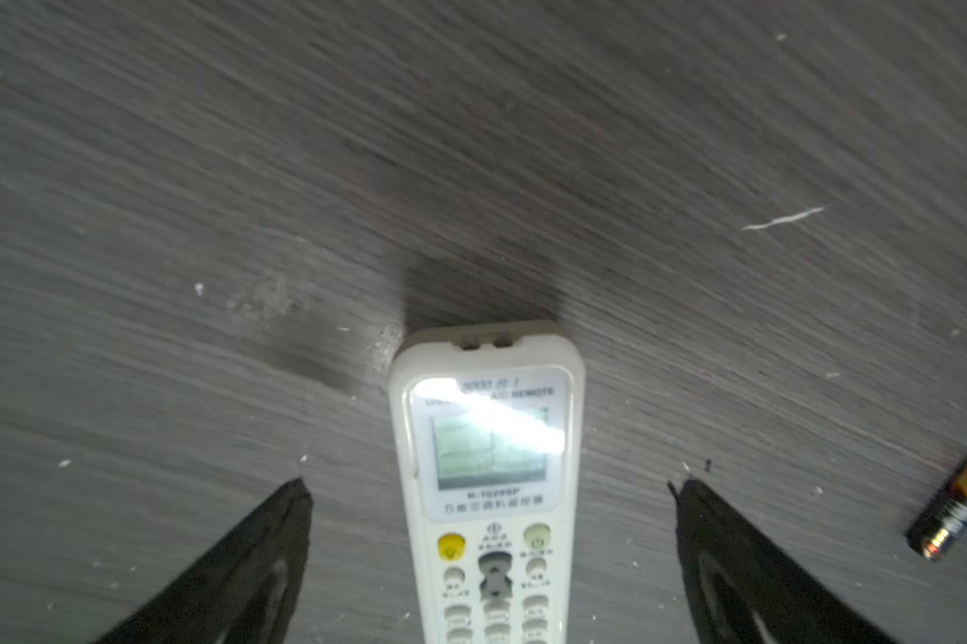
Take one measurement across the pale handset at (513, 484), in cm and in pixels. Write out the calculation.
Actual size ≈ 4.9 cm
Edge pixels: (402, 484), (577, 484)
Size in pixels = 577 − 402 = 175 px
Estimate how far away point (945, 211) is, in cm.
11.6
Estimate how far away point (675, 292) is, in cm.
11.6
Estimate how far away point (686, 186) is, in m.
0.10
